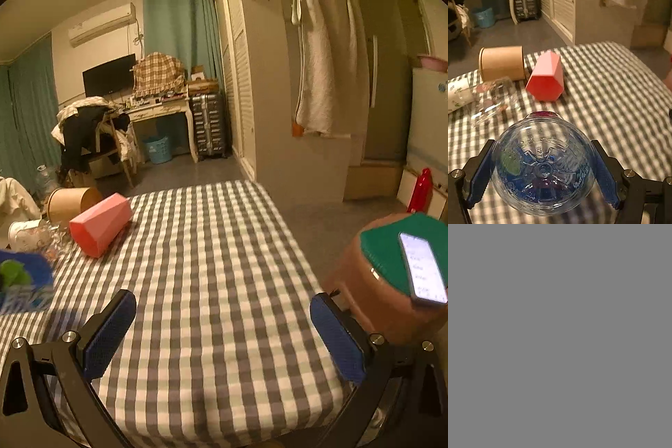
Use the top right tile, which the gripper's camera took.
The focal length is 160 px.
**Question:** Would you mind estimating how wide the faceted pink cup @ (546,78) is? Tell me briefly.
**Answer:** Maybe 5.9 cm.

